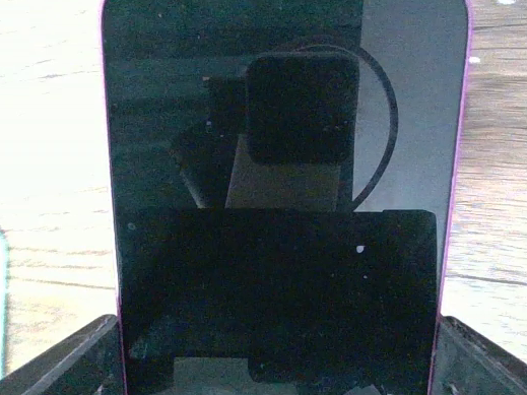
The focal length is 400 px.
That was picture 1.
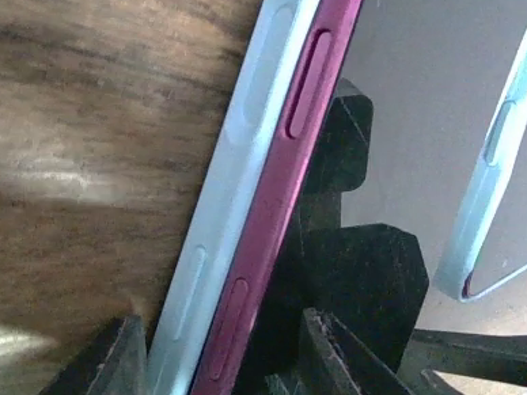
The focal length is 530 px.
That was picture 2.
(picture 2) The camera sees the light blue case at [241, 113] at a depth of 8.6 centimetres.
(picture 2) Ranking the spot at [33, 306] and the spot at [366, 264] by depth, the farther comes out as the spot at [366, 264].
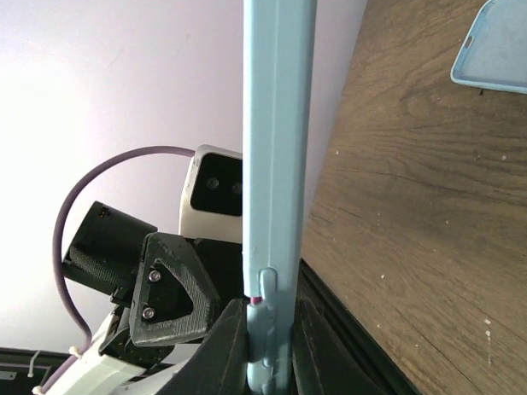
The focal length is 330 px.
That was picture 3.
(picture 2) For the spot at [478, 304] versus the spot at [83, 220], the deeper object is the spot at [478, 304].
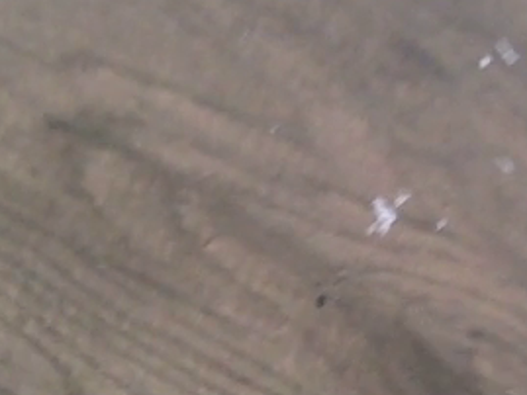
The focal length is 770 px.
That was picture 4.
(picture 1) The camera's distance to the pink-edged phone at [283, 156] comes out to 7.9 centimetres.
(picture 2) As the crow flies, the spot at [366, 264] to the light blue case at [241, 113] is 4.4 centimetres.
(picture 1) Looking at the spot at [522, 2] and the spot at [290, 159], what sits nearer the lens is the spot at [290, 159].
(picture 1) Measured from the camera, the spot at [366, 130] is 7.7 centimetres away.
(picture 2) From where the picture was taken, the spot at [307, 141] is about 8.3 centimetres away.
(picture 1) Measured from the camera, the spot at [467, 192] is 16.5 centimetres away.
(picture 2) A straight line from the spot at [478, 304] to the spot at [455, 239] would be 9.6 centimetres long.
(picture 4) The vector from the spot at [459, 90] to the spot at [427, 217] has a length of 7.9 centimetres.
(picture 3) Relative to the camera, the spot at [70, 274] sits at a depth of 27.2 centimetres.
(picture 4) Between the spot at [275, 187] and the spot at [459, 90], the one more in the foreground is the spot at [275, 187].
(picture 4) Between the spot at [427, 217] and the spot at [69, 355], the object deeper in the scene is the spot at [427, 217].
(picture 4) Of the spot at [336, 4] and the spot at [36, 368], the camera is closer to the spot at [36, 368].
